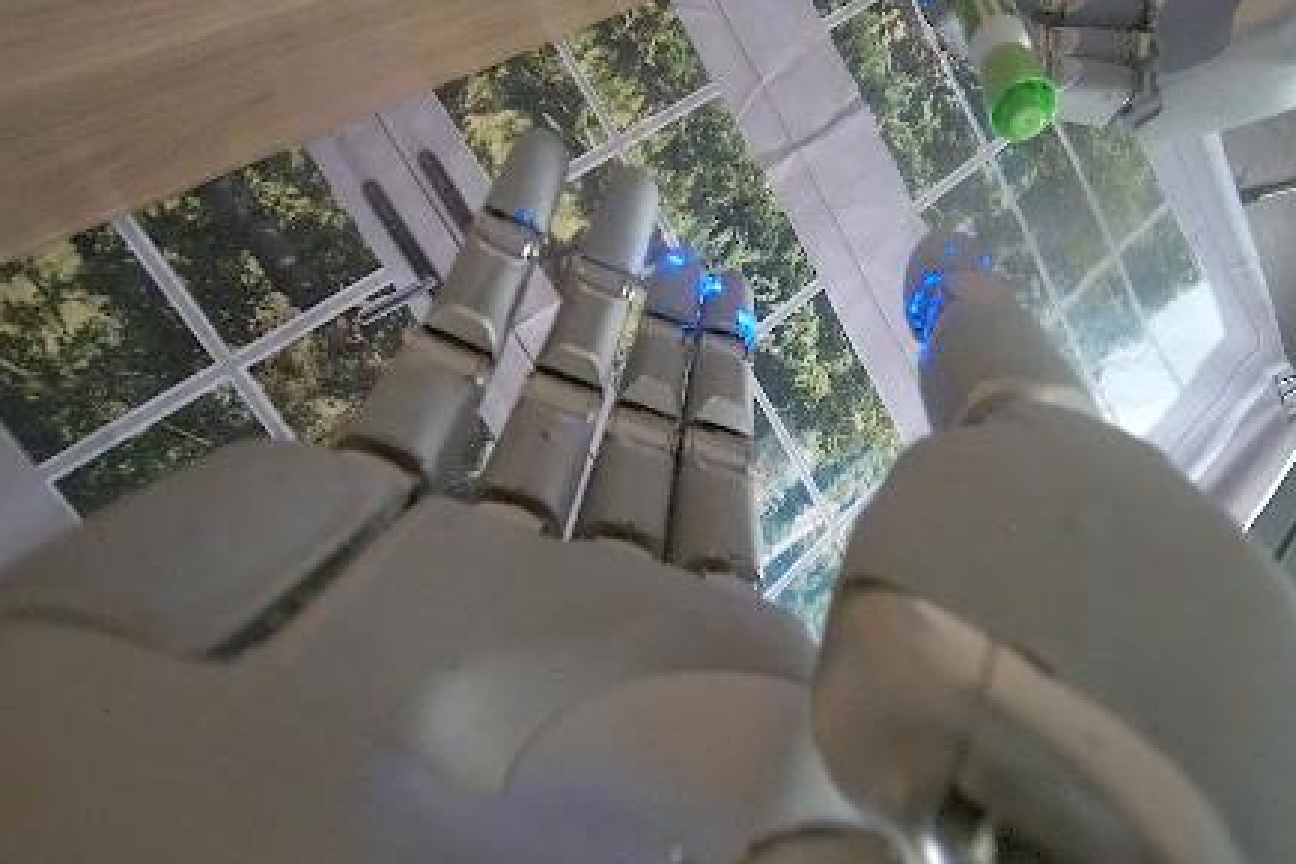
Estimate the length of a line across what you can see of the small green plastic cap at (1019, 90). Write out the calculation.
True size ≈ 2.8 cm
Opposite edges: (1010, 47), (1029, 137)
Size in pixels = √((1029 − 1010)² + (137 − 47)²) = 92 px
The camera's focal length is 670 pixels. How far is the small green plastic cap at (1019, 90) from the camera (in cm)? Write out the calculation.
Distance from the camera = focal length × true size / size in pixels = 670 × 2.8 / 92 = 20.4 cm
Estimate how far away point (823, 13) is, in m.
0.677
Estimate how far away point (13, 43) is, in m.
0.254
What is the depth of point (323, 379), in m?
0.477
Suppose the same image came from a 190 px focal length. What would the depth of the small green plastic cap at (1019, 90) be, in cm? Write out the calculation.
Distance from the camera = focal length × true size / size in pixels = 190 × 2.8 / 92 = 5.8 cm
